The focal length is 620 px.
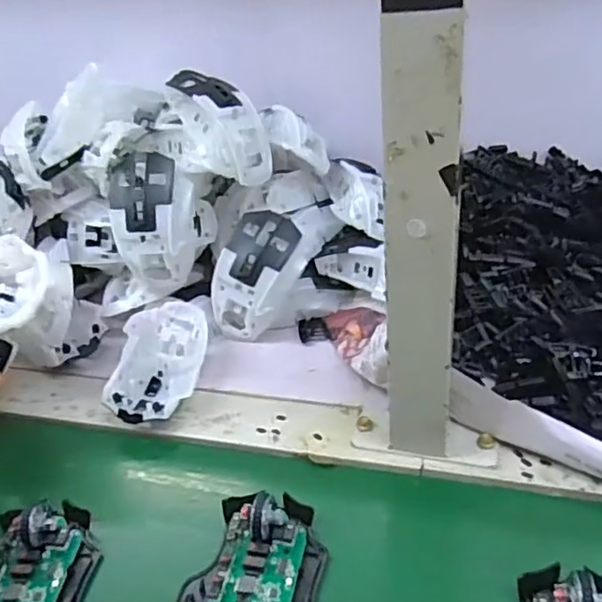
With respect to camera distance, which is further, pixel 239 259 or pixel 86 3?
pixel 86 3

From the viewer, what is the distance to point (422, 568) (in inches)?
14.03

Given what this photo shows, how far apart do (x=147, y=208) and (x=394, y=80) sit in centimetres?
26.5

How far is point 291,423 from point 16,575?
19.9 centimetres

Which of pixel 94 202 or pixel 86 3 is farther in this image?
pixel 86 3

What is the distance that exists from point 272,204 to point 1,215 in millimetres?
220

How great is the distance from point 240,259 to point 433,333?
0.671 ft

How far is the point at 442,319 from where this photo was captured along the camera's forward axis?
353 millimetres

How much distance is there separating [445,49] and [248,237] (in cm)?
27.3

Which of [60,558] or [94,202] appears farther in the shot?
[94,202]

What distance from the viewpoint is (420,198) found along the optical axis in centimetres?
31.6

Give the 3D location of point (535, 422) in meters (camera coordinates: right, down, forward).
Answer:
(0.150, 0.078, 0.397)

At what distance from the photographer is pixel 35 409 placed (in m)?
0.49

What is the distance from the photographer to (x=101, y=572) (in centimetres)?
36.6

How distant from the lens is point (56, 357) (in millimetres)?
503

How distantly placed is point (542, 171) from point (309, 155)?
208mm

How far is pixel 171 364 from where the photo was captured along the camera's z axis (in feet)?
1.67

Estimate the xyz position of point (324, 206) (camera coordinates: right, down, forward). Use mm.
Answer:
(21, -86, 561)

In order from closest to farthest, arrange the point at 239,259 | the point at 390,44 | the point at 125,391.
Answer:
1. the point at 390,44
2. the point at 125,391
3. the point at 239,259

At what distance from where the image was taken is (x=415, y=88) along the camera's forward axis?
286mm

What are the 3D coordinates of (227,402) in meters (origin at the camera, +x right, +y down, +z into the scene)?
(-0.057, 0.078, 0.482)

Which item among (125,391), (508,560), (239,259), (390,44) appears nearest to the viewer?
(390,44)

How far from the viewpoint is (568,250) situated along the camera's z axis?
0.51 metres
